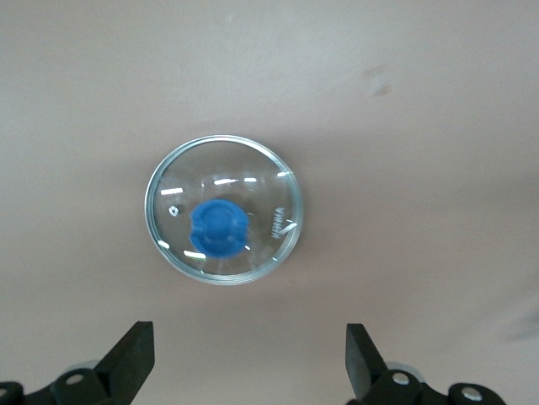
Question: Is the blue knob beyond where the jaws end up after a 0.4 m advance along their pointing direction?
Answer: No

Question: End effector frame, image vertical: up or down toward the blue knob?
Answer: Up

Question: How far do I shift left or right to line up with the blue knob?
Answer: Left 0.045 m

